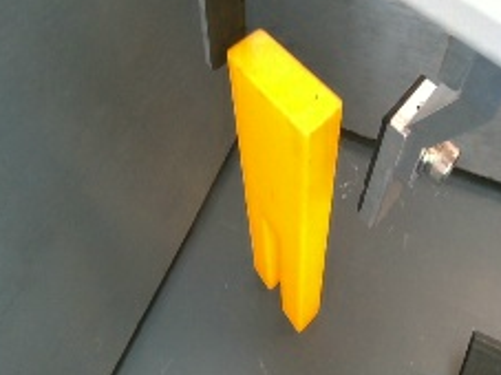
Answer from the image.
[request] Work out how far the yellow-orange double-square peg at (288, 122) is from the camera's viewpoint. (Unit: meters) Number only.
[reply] 0.131
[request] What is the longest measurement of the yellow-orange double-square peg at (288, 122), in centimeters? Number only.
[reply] 14.8
